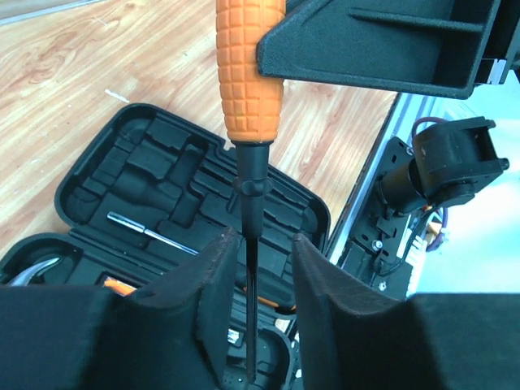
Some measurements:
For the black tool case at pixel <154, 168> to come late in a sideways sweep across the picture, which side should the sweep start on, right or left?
Right

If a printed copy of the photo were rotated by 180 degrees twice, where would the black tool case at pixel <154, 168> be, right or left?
Left

